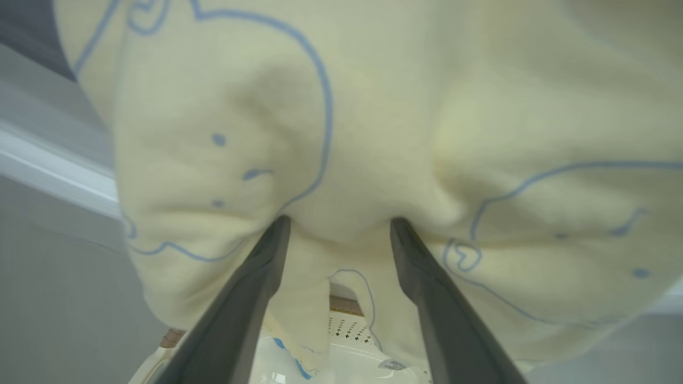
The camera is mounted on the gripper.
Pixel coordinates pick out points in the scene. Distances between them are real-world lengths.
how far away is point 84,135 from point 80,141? ~0.004 m.
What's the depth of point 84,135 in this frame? ~0.107 m.
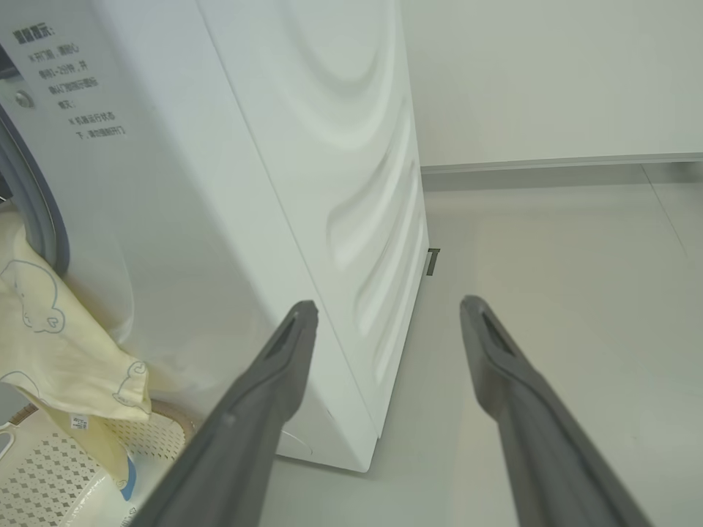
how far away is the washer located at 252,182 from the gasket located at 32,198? ~0.165 m.
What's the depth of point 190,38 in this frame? ~0.169 m.
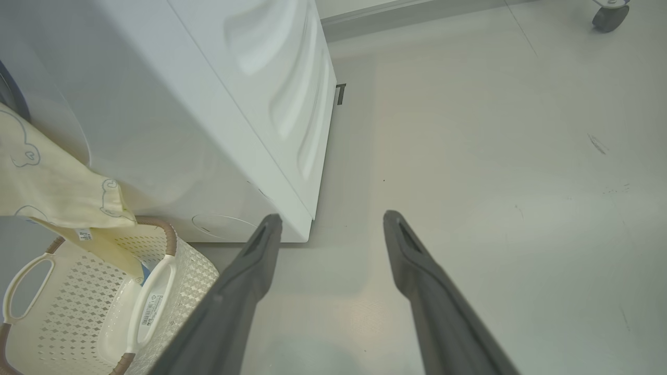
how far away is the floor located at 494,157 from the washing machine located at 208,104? ~0.446 m.
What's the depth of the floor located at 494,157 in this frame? ~0.437 m.
